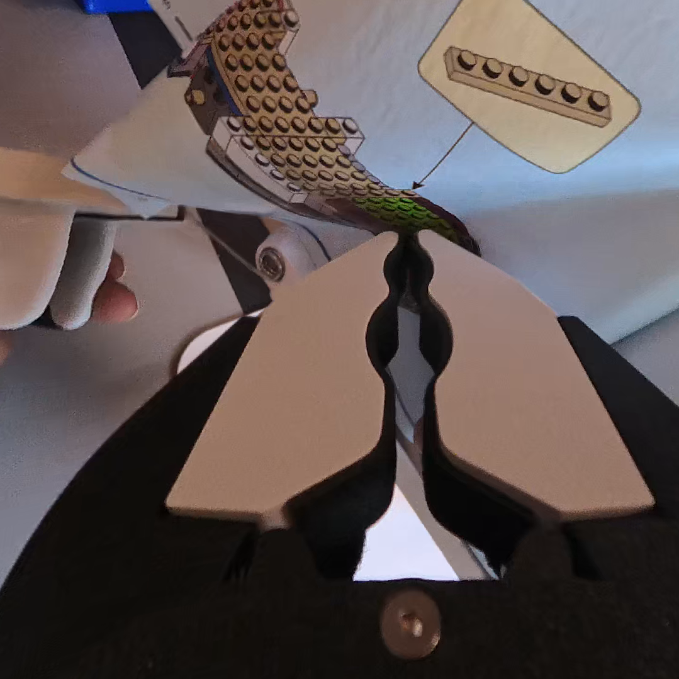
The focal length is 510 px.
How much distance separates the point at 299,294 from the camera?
104mm

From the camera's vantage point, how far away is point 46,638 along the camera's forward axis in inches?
2.44

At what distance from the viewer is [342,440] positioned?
2.98 inches

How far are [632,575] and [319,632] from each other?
3.5 cm

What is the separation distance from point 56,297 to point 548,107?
19.5 cm

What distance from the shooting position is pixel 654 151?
85mm

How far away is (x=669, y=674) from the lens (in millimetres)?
47

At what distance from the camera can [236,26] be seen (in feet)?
0.359

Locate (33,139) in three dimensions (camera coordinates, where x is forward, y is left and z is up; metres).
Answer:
(0.319, 0.179, 0.124)

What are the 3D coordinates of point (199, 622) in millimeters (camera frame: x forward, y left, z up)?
(57, 13, -27)

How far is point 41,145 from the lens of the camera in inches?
12.59

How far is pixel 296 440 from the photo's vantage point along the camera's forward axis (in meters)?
0.077

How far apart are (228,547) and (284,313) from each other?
4.5cm

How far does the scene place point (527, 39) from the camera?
0.279 ft

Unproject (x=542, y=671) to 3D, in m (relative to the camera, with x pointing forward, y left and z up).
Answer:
(0.049, -0.019, -0.030)
